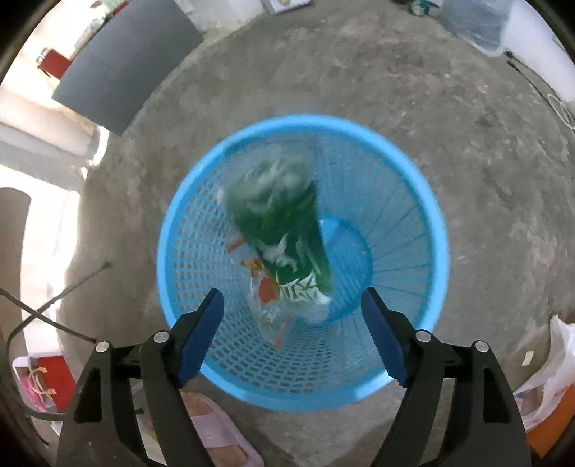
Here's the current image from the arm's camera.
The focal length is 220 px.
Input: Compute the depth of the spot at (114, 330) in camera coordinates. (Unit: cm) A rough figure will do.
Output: 43 centimetres
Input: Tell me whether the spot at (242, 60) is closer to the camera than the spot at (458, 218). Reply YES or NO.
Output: NO
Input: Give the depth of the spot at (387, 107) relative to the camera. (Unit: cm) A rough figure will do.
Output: 34 centimetres
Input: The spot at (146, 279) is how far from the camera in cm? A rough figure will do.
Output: 42 centimetres
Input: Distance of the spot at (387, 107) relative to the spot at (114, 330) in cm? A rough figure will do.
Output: 86 centimetres
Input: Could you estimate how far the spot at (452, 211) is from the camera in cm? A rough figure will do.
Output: 29 centimetres
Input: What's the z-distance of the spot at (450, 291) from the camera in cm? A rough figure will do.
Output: 27 centimetres
